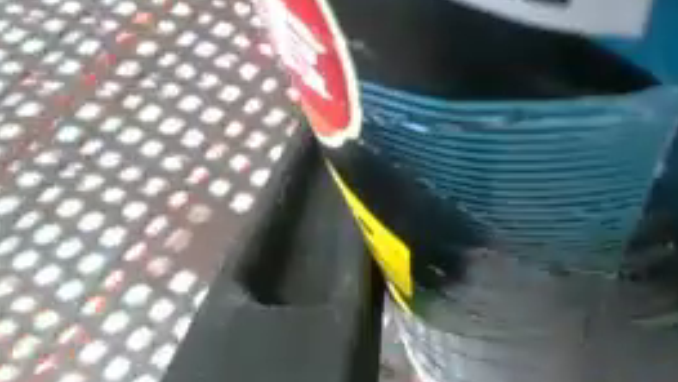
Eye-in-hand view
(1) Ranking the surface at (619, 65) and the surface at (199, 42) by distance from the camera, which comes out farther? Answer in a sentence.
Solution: Between the surface at (619, 65) and the surface at (199, 42), the greater distance from the camera belongs to the surface at (199, 42).
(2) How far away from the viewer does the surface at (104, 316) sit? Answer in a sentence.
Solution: Along the camera's viewing axis, the surface at (104, 316) is 30.9 centimetres out.
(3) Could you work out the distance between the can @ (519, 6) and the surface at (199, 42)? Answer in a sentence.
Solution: As the crow flies, the can @ (519, 6) to the surface at (199, 42) is 30.5 centimetres.
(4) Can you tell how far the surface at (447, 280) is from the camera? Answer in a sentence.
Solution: The camera's distance to the surface at (447, 280) comes out to 7.9 centimetres.
